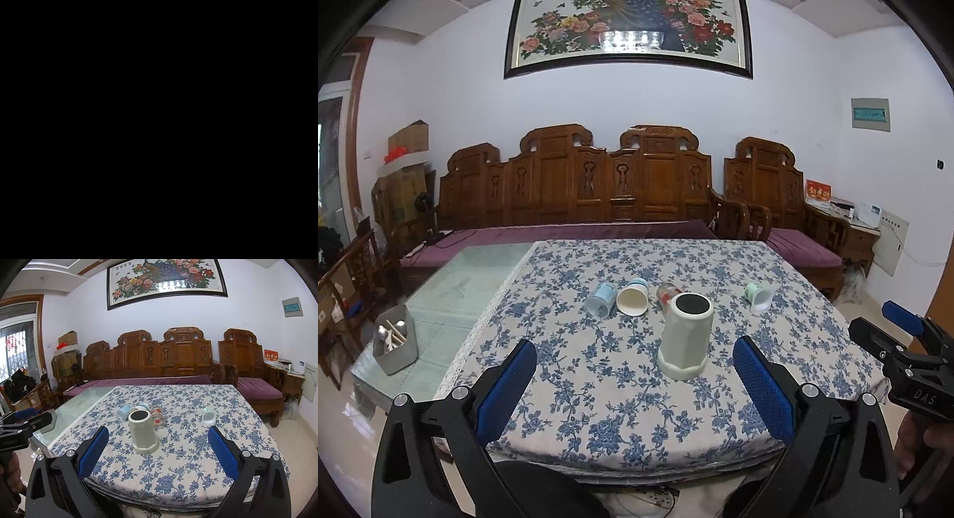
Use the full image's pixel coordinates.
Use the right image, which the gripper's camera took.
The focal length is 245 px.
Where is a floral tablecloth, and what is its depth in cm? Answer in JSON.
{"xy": [597, 399], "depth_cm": 35.6}
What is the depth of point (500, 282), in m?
0.67
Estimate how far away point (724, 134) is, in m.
1.45
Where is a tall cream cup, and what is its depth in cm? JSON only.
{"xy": [686, 338], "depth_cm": 35.5}
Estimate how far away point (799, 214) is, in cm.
156.2
